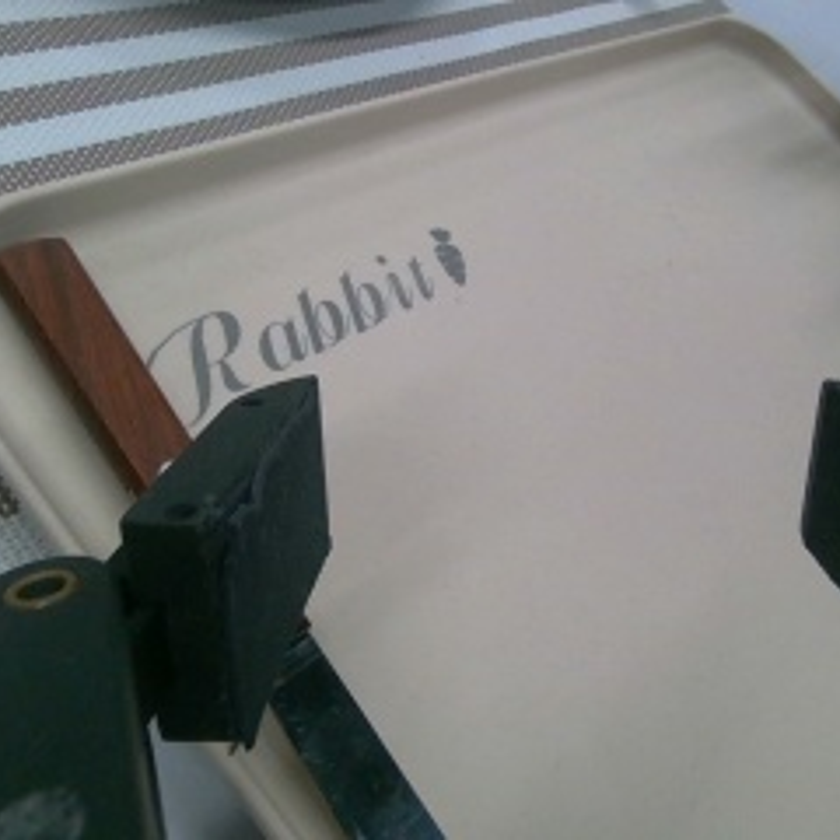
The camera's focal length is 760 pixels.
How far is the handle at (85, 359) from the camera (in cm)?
14.1
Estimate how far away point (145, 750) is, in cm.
5.1
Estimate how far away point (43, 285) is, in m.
0.15
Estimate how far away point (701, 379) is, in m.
0.23
